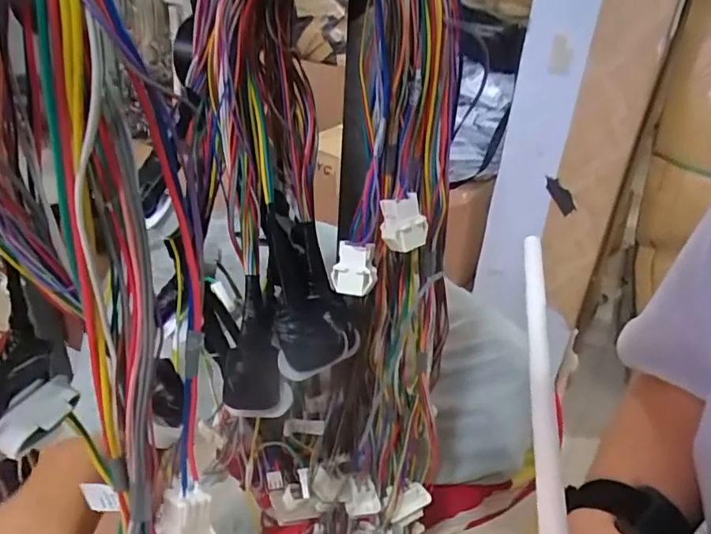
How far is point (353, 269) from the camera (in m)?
0.328
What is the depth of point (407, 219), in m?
0.321
